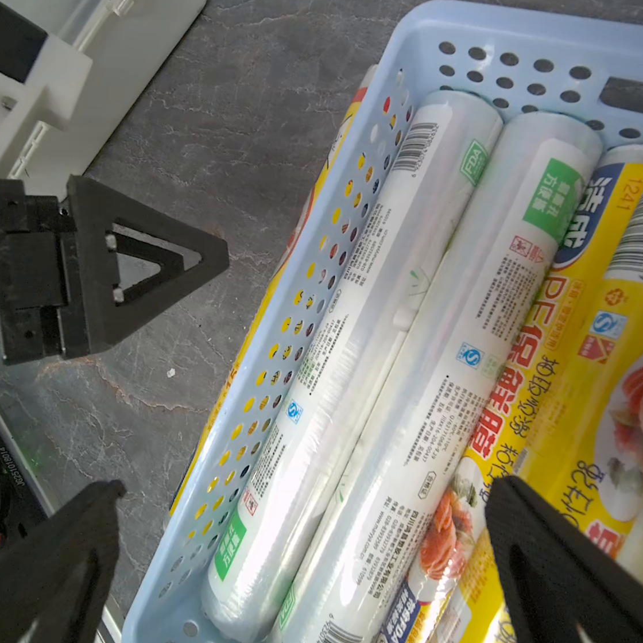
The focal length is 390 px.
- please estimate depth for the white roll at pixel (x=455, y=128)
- Approx. 20.7 cm.
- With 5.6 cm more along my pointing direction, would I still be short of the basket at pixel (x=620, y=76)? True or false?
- True.
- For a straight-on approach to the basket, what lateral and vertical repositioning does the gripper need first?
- Right by 13.4 cm; up by 9.1 cm.
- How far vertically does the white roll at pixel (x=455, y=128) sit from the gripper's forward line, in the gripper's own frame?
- Up by 6.9 cm.
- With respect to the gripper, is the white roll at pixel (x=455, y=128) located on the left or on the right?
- Right.
